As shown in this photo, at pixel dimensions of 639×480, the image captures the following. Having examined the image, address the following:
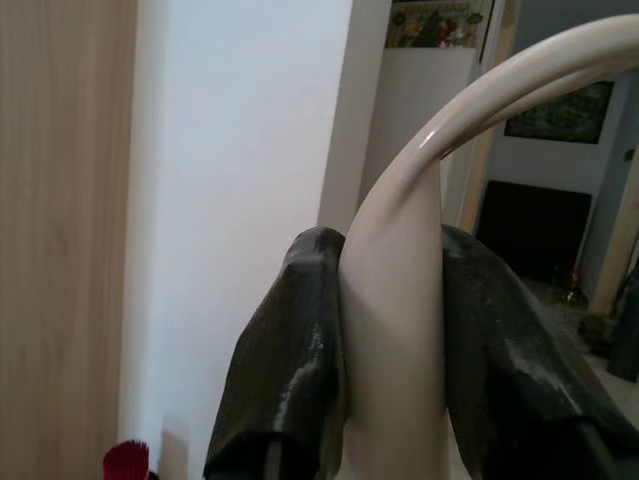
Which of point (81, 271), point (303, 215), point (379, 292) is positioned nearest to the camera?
point (379, 292)

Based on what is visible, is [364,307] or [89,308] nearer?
[364,307]

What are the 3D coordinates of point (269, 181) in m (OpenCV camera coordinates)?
(-0.077, -0.079, 0.617)

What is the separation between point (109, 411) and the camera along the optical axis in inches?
34.73

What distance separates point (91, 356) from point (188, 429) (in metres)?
0.260

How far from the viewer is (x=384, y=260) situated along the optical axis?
0.067 metres

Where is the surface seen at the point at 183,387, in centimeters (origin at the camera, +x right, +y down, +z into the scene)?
(-26.0, 29.4, 76.6)

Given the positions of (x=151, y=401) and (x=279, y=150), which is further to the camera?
(x=151, y=401)

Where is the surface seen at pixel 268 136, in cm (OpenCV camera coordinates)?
(-7.7, -14.5, 60.7)

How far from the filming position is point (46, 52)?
645mm

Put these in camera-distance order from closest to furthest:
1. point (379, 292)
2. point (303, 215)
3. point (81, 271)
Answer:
point (379, 292)
point (303, 215)
point (81, 271)

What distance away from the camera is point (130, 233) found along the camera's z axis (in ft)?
2.549

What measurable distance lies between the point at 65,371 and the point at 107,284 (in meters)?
0.183

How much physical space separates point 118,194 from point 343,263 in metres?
0.852

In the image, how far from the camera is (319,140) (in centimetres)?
57.7

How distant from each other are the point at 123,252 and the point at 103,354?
22.4 centimetres

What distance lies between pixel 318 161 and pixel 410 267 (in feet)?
1.737

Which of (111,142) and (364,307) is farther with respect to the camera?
(111,142)

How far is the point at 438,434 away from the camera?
0.071 m

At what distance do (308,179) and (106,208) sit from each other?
0.456 m

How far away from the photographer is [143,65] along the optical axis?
71.3 centimetres

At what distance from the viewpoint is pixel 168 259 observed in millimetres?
743

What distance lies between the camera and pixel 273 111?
59.6cm
